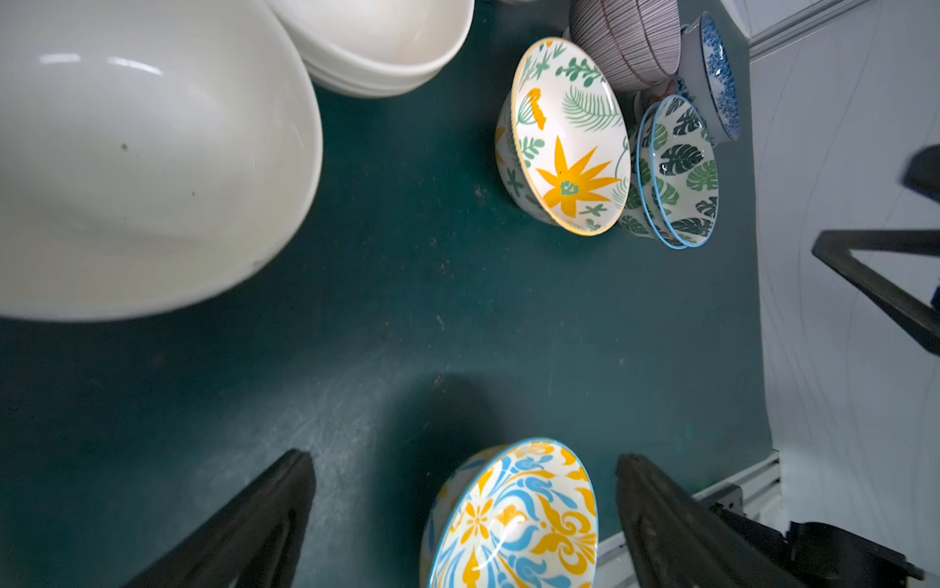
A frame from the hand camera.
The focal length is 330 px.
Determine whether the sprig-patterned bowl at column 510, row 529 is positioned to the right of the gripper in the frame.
yes

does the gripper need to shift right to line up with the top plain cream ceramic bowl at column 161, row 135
no

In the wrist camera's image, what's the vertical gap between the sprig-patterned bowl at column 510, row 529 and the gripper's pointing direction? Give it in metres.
down 0.143

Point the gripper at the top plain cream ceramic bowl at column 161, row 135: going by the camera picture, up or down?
up

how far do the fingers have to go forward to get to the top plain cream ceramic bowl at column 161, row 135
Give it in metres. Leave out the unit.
0.084

